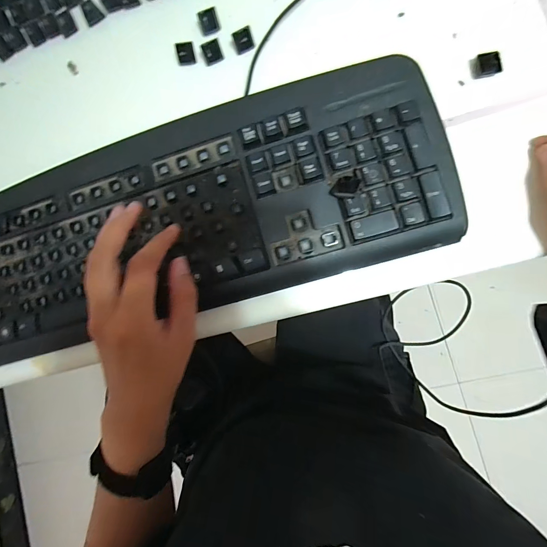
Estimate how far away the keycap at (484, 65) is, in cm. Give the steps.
Edge pixels: (469, 68), (502, 62)
Real span ≈ 2.6 cm
Span in pixels = sqrt((502 - 469)^2 + (68 - 62)^2) = 34 px
Focal length ≈ 300 px
Distance from the camera = focal length * real span / span in pixels = 300 * 2.6 / 34 = 22.9 cm
